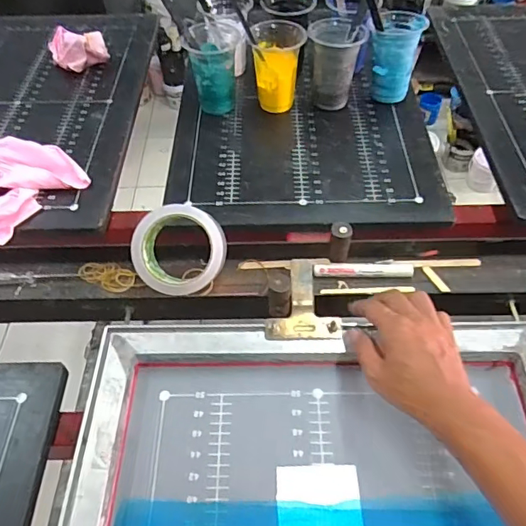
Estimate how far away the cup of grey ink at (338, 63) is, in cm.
77.0
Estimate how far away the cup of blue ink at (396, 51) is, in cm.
77.6
